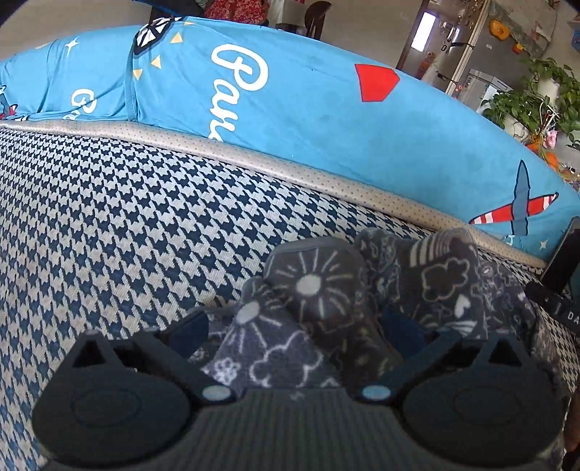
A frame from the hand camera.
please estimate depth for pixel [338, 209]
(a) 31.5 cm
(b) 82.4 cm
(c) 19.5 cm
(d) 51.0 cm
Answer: (a)
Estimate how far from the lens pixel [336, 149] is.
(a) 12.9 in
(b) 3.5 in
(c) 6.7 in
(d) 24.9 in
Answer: (a)
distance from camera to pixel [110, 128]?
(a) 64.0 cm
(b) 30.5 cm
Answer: (b)
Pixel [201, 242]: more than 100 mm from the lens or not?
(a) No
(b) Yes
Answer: (b)
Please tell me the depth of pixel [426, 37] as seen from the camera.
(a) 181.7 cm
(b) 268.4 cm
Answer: (b)
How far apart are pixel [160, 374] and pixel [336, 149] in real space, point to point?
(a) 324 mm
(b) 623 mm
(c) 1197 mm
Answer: (a)
